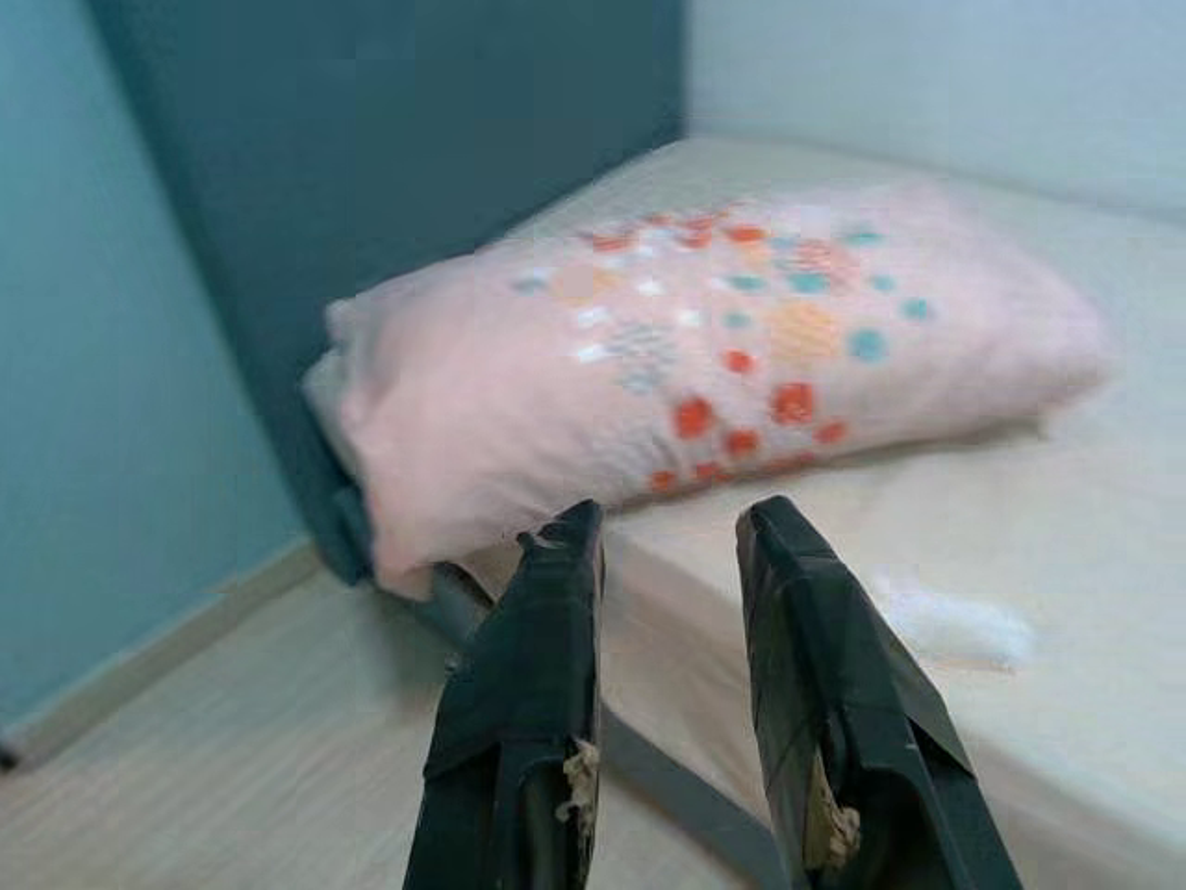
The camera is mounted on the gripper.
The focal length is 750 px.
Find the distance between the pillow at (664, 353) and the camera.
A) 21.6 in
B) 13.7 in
A)
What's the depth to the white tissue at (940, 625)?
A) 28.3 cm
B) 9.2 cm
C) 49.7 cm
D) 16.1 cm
C)
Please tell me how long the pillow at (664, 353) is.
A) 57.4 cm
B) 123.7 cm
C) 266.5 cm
A)
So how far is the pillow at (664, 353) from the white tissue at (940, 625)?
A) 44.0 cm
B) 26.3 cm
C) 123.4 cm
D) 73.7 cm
B)
